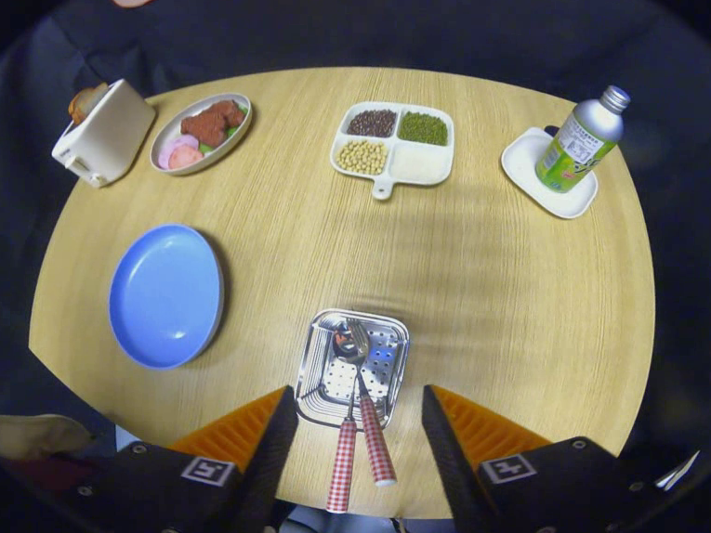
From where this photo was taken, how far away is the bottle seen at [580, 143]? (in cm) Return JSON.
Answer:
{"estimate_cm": 21}
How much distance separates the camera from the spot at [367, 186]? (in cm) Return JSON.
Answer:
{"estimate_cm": 35}
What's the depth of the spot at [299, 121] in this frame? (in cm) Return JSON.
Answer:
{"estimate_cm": 40}
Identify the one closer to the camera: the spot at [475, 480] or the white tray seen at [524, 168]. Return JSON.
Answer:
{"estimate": "spot at [475, 480]"}
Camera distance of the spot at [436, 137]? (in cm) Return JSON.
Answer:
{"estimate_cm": 34}
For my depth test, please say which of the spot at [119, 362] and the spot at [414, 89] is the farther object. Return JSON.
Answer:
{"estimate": "spot at [414, 89]"}
